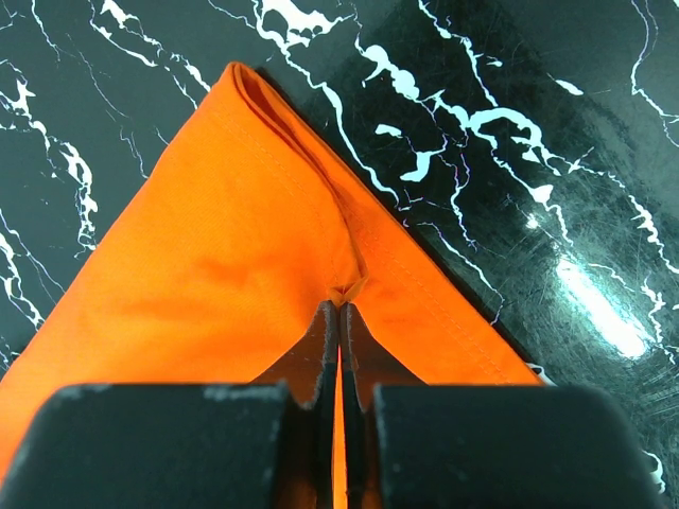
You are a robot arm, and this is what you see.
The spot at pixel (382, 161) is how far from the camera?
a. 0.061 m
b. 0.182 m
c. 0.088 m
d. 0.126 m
b
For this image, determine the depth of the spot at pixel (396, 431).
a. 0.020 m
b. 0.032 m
b
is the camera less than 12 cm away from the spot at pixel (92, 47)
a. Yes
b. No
b
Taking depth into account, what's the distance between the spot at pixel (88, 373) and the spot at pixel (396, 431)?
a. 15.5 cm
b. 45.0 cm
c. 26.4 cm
c
